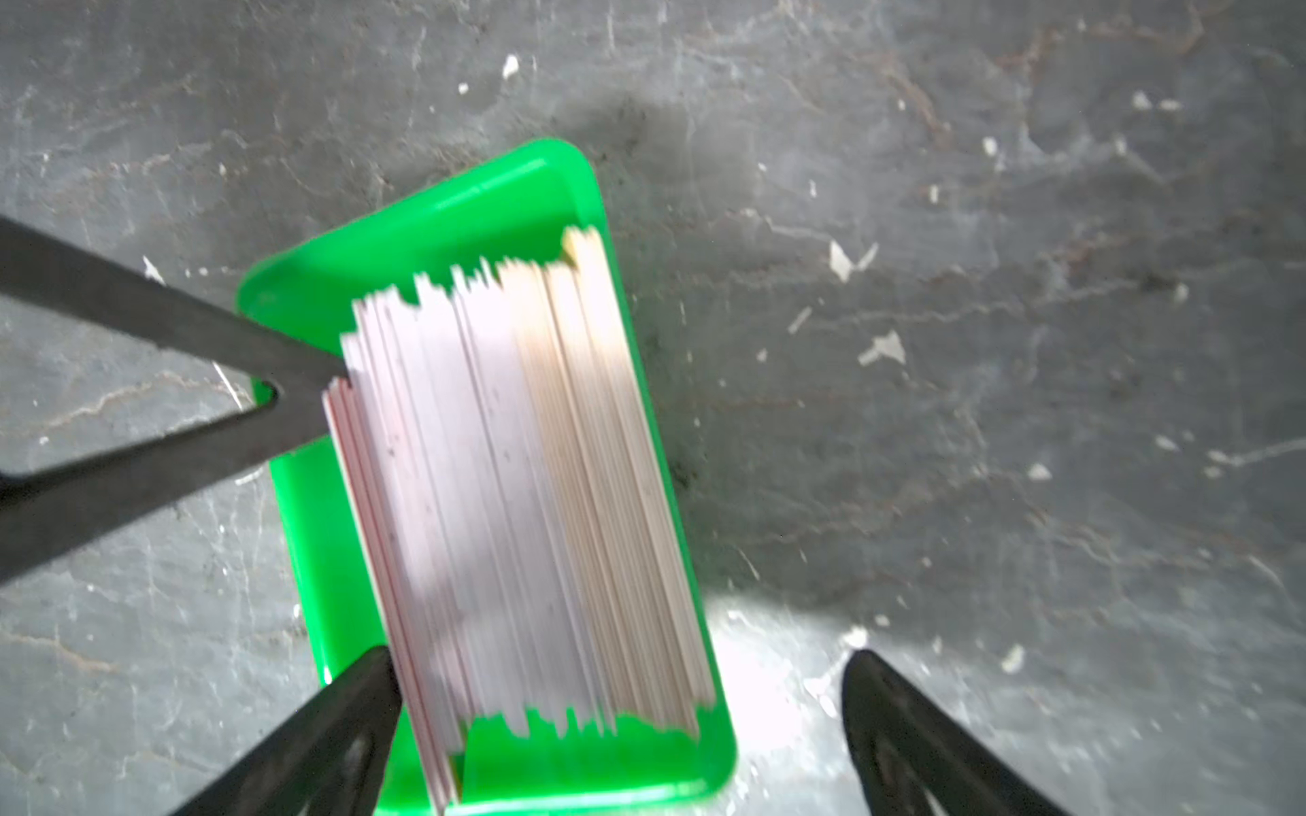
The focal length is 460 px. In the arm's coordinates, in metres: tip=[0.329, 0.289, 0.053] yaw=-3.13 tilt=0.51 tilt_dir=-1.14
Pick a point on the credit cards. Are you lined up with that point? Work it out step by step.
Credit cards: at (522, 480)
Going straight down, the gripper lands at: (620, 671)
Offset right in the picture ≈ -0.019 m
Offset up in the picture ≈ 0.037 m
Picture right, in the arm's axes = (cos(yaw), sin(yaw)) = (cos(-3.13), sin(-3.13)) = (-1.000, -0.012)
Picture up, in the arm's axes = (-sin(yaw), cos(yaw)) = (0.012, -1.000)
Move = offset right · picture right + offset up · picture up = -0.019 · (-1.000, -0.012) + 0.037 · (0.012, -1.000) = (0.019, -0.037) m
Goal = tip + move = (0.329, 0.289) + (0.019, -0.037) = (0.348, 0.252) m
Length of the move = √(0.019² + (-0.037)²) = 0.042 m
Lined up (within 0.02 m)? 0.042 ≥ 0.02, so no
